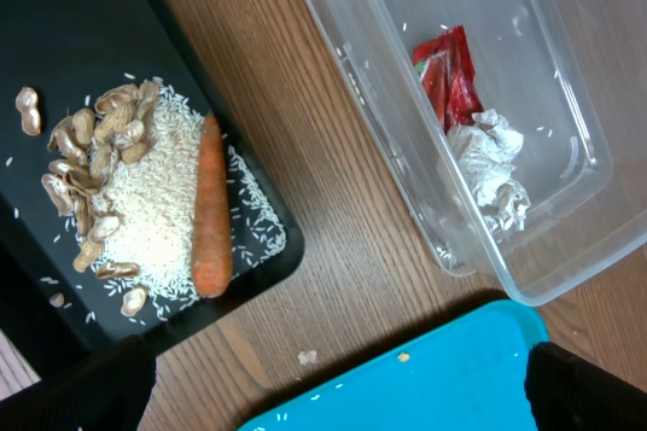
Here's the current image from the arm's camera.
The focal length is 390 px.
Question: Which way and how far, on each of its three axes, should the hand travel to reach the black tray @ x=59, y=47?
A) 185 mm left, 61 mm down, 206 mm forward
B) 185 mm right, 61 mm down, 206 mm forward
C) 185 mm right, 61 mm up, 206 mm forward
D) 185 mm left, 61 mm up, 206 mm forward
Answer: D

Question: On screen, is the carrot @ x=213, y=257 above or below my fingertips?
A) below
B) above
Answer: B

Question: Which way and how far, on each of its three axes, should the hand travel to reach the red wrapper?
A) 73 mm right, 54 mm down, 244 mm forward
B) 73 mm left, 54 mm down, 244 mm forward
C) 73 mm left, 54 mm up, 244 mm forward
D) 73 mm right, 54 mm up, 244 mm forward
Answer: D

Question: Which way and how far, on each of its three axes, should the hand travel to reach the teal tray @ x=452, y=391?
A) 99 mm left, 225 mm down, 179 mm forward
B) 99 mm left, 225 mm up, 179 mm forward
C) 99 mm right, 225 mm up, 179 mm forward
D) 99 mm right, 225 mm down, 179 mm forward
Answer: D

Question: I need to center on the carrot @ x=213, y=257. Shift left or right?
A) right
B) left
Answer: B

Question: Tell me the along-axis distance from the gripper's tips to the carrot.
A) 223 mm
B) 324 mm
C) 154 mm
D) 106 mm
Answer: C

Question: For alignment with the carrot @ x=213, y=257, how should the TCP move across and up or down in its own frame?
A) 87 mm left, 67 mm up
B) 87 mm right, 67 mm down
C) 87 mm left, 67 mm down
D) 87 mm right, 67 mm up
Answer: C

